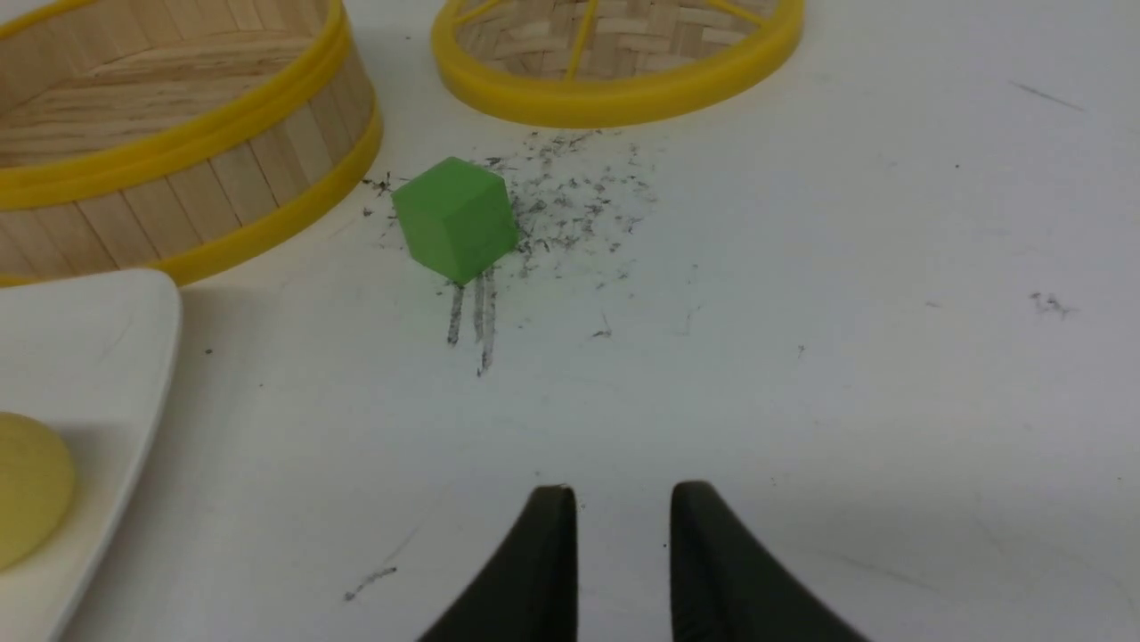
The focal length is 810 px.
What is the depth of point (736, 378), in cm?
27.8
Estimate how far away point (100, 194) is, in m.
0.320
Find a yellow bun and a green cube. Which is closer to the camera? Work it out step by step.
Yellow bun: at (37, 471), depth ~ 24.6 cm
Green cube: at (452, 201), depth ~ 31.7 cm
Compare the depths: 24.6 < 31.7
Closer: yellow bun
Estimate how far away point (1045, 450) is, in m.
0.242
